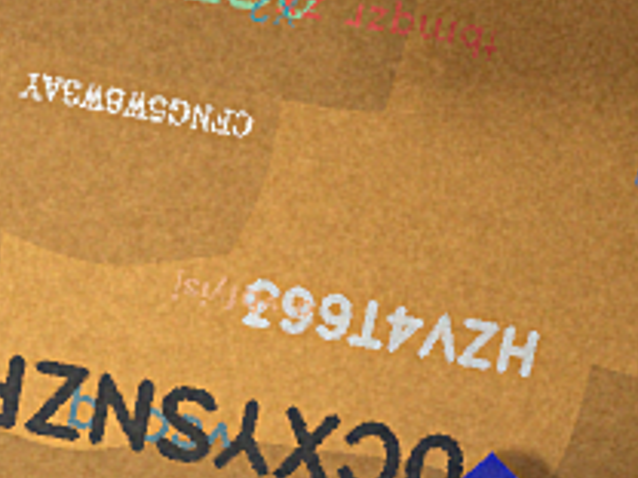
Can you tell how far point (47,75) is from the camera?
12.6 cm.
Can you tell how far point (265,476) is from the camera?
13.9 cm.
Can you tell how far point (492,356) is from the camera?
14.2 cm.
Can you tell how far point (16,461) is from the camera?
13.3 cm.
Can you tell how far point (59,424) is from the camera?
13.3 cm.
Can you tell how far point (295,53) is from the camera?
13.1 cm.
